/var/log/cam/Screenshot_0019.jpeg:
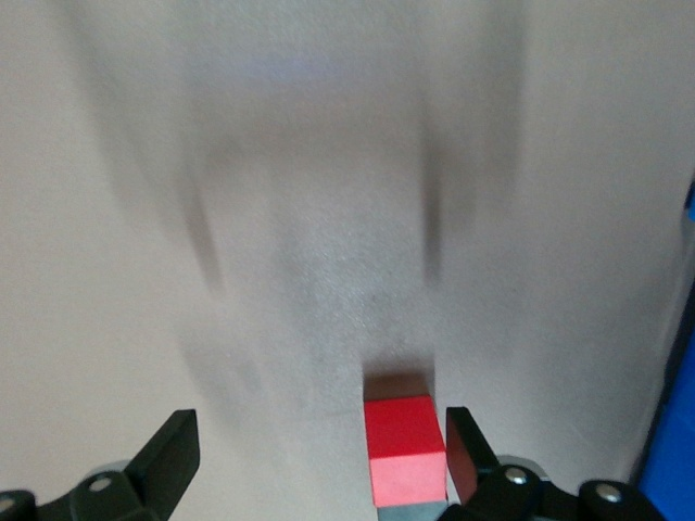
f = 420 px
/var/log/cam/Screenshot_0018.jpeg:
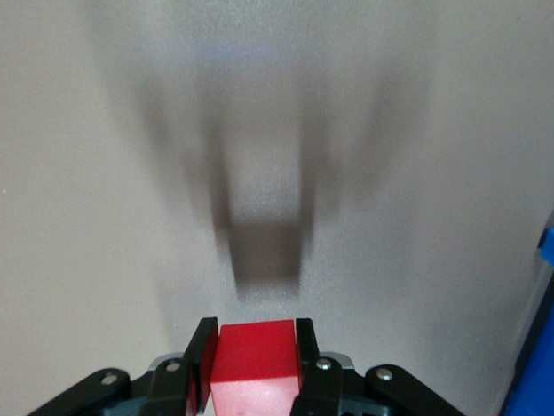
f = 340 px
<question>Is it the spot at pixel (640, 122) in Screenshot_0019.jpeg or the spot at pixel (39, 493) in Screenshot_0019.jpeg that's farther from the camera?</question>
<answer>the spot at pixel (39, 493) in Screenshot_0019.jpeg</answer>
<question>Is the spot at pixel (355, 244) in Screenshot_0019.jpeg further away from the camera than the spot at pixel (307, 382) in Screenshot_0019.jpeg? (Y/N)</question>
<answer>N</answer>
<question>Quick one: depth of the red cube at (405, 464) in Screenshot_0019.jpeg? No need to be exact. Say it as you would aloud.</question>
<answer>eighteen centimetres</answer>
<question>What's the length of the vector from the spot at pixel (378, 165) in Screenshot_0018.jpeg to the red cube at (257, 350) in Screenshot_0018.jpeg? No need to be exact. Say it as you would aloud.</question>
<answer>ten centimetres</answer>
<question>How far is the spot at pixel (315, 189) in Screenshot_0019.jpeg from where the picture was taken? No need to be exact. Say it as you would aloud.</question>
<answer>sixteen centimetres</answer>
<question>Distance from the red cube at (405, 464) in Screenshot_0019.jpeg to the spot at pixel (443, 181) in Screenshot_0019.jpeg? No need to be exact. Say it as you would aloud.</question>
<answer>twelve centimetres</answer>
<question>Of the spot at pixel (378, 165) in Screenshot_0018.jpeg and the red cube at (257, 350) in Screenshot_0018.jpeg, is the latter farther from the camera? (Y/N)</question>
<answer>N</answer>
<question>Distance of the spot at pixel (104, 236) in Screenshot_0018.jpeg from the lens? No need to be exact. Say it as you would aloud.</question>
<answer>eighteen centimetres</answer>
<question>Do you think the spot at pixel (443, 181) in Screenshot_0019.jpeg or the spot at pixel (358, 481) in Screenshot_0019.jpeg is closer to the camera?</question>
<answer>the spot at pixel (443, 181) in Screenshot_0019.jpeg</answer>
